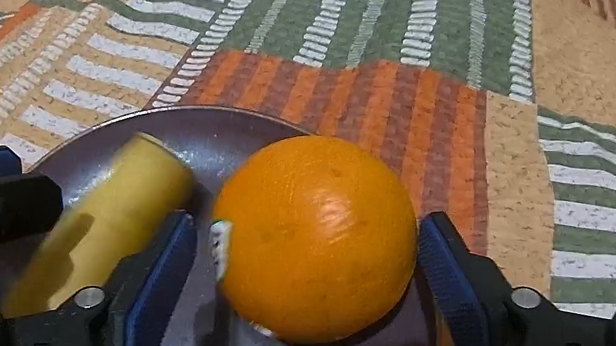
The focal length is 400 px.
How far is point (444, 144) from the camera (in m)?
0.185
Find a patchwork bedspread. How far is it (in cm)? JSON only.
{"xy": [443, 25], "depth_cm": 22.2}
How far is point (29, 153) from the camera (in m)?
0.182
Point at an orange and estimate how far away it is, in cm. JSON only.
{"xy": [314, 224], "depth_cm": 9.6}
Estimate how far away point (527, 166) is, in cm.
17.4
